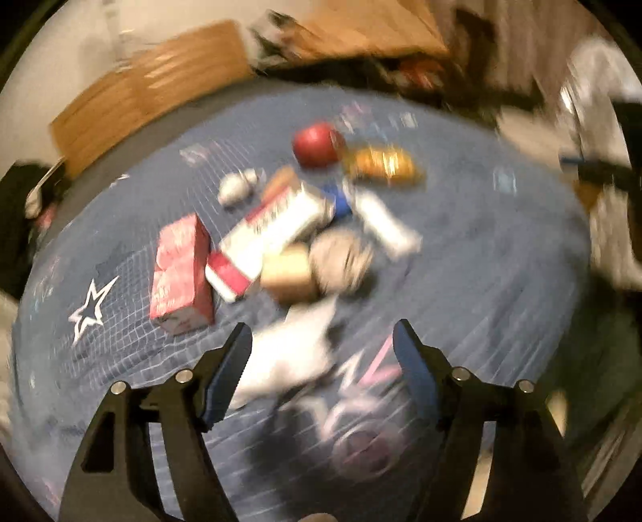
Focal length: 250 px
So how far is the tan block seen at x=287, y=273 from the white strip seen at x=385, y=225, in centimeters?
11.6 cm

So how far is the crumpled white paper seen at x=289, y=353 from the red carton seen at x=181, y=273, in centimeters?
13.7 cm

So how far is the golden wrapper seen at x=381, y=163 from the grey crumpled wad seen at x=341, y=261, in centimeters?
15.3 cm

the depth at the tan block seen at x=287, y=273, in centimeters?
18.9 cm

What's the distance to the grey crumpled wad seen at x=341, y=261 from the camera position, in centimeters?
19.9 cm

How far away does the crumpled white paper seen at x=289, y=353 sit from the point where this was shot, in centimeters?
16.2 cm

